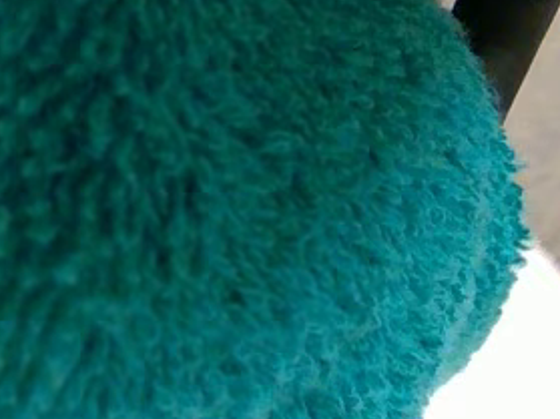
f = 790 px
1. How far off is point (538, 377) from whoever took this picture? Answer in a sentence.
Looking through the camera, point (538, 377) is about 0.360 m away.
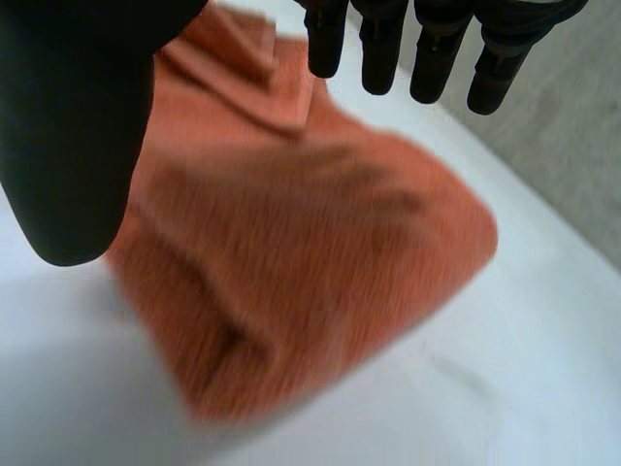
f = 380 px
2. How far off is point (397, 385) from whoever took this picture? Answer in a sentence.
Looking through the camera, point (397, 385) is about 0.174 m away.
